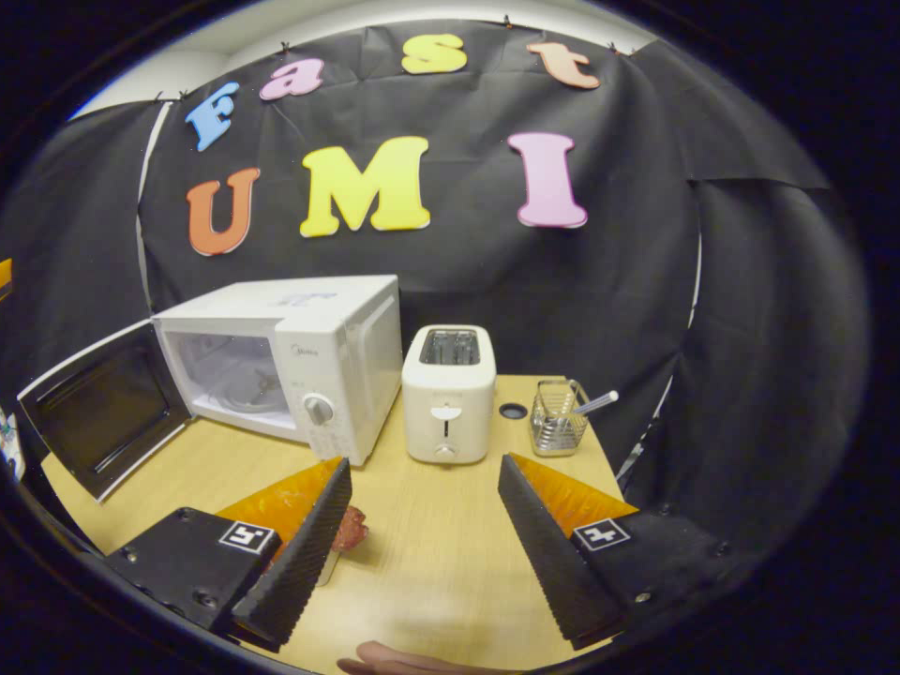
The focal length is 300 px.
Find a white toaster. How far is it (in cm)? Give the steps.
Pixel: (449, 371)
Edges: (402, 392), (493, 395)
Span in the image = √((493 - 402)² + (395 - 392)²) = 91 px
Real span ≈ 11.7 cm
Distance = focal length × real span / span in the image = 300 × 11.7 / 91 = 38.6 cm
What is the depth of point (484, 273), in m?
0.67
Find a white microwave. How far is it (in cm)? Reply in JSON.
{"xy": [282, 348], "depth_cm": 33.4}
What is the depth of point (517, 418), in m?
0.51
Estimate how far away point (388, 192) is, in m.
0.65
